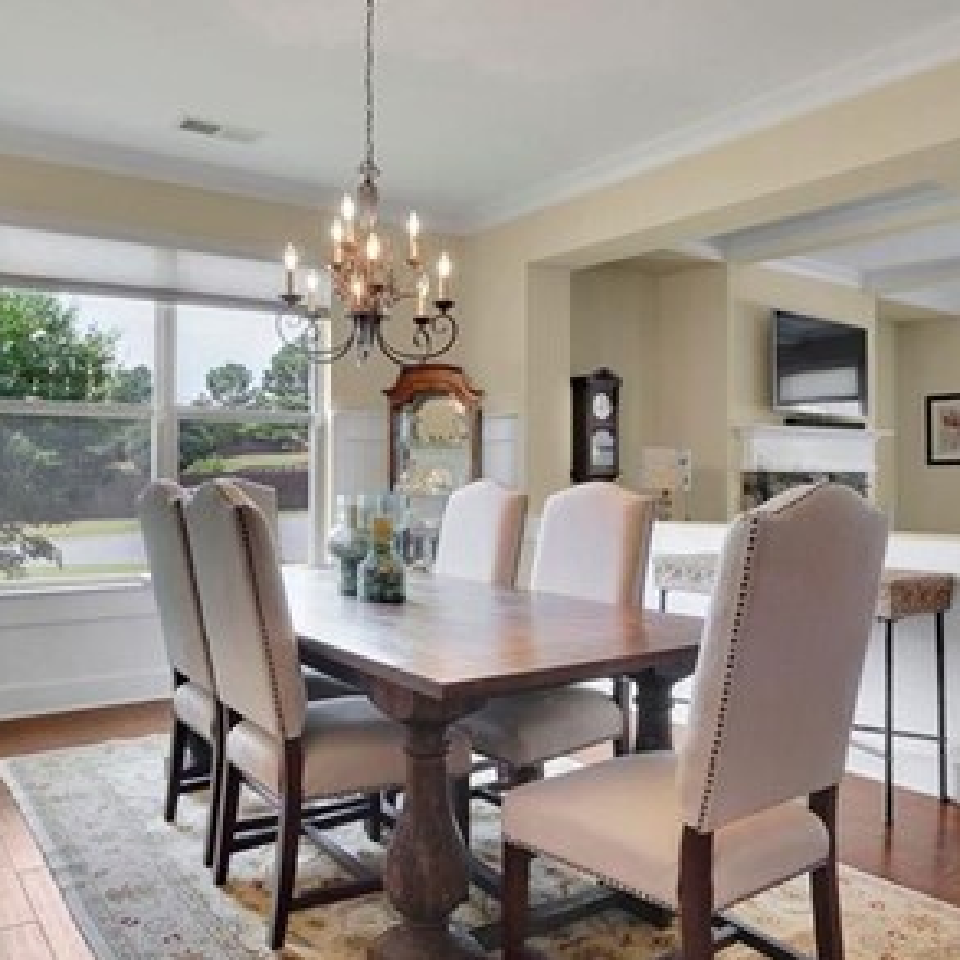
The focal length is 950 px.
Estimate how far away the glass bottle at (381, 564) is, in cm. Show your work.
Opposite edges: (381, 513), (381, 603)
Actual size ≈ 27.2 cm
Size in pixels = 603 - 513 = 90 px
Depth = focal length · actual size / size in pixels = 950 · 27.2 / 90 = 287.1 cm
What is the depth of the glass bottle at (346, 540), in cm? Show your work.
Opposite edges: (348, 497), (348, 596)
Actual size ≈ 32.6 cm
Size in pixels = 596 - 497 = 99 px
Depth = focal length · actual size / size in pixels = 950 · 32.6 / 99 = 312.8 cm
